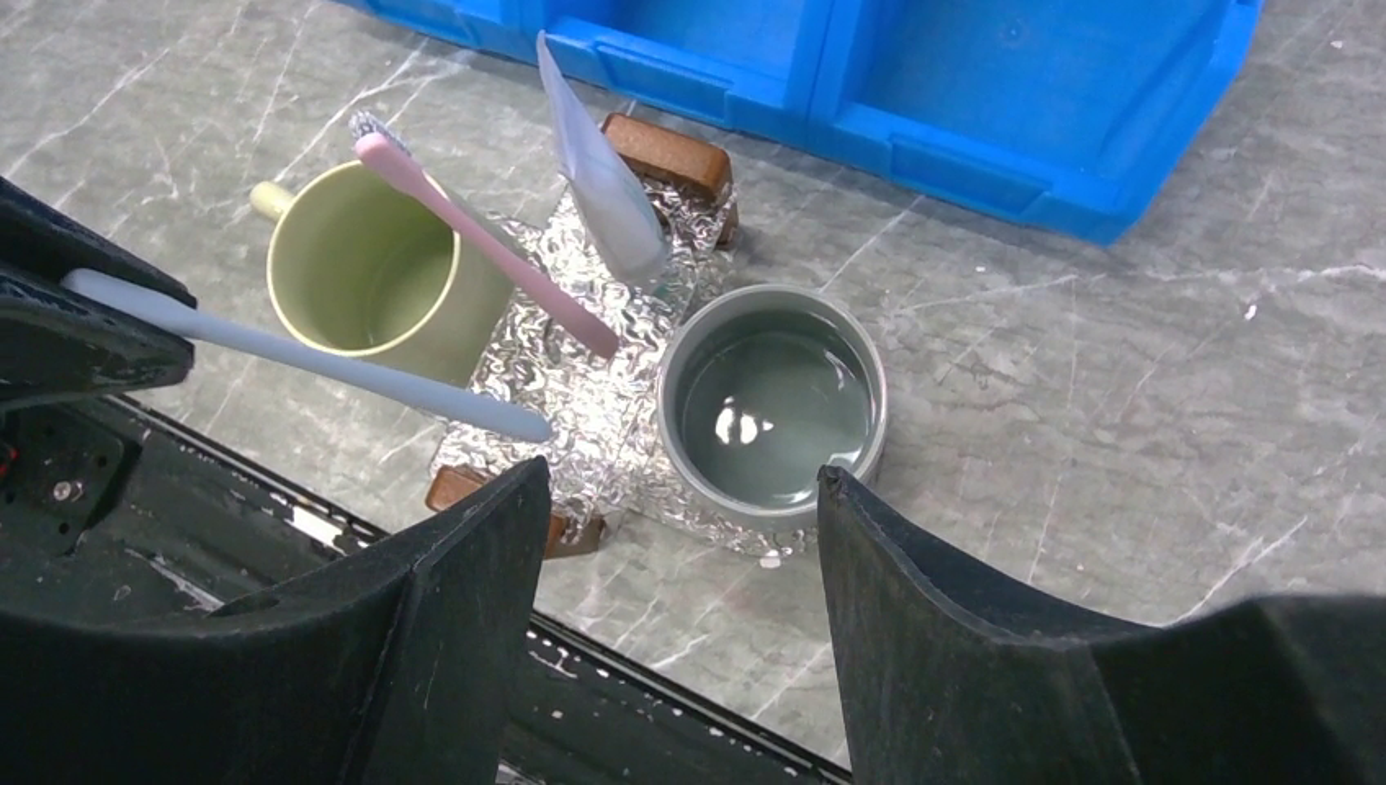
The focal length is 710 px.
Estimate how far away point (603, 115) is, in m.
0.404
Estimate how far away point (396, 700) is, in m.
0.077
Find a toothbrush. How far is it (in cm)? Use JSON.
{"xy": [151, 306], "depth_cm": 15.3}
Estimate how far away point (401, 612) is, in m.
0.078
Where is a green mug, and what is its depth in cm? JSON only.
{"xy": [388, 290], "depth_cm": 38.5}
